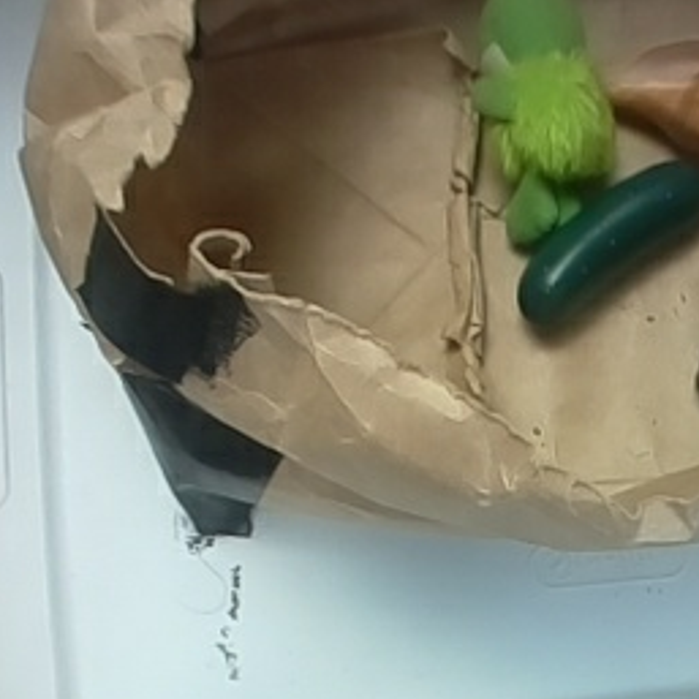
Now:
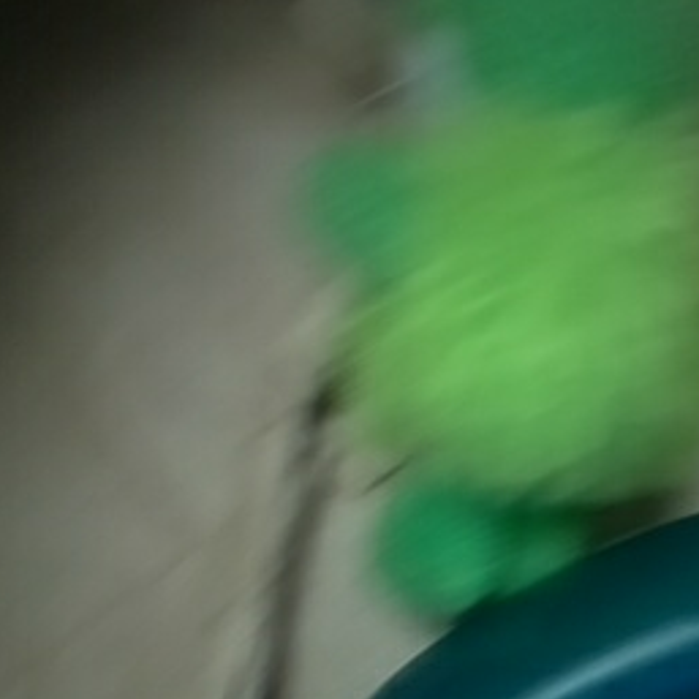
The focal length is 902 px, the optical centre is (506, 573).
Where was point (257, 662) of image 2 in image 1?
[469, 286]
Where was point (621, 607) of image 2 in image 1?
[599, 211]
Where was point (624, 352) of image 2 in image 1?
[579, 119]
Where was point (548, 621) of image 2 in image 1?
[576, 222]
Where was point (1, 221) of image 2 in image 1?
[316, 156]
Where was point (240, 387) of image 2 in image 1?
[434, 191]
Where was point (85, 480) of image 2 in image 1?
[381, 241]
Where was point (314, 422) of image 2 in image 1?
[466, 196]
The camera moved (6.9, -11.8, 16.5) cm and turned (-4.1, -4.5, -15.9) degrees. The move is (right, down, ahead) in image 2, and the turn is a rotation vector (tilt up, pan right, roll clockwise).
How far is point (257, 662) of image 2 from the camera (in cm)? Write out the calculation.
Match in image 1: (469, 286)
Lens distortion: small
Without the rotation = (469, 286) rotated by (4.1, 4.5, 15.9) degrees = (630, 224)
Disparity in y = 224 - 662 = -438 px
Pixels from centre = 224 - 573 = -349 px
Depth = (focal length * move down - pixels from centre * move ahead) / disparity = (902 * (-11.8) - (-349) * 16.5) / (-438) = (-10643.6 - (-5758.5)) / (-438) = -4885.1 / (-438) = 11.2 cm
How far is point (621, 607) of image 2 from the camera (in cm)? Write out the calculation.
Match in image 1: (599, 211)
Lens distortion: small
Without the rotation = (599, 211) rotated by (4.1, 4.5, 15.9) degrees = (784, 180)
Disparity in y = 180 - 607 = -427 px
Pixels from centre = 180 - 573 = -393 px
Depth = (focal length * move down - pixels from centre * move ahead) / disparity = (902 * (-11.8) - (-393) * 16.5) / (-427) = (-10643.6 - (-6484.5)) / (-427) = -4159.1 / (-427) = 9.7 cm
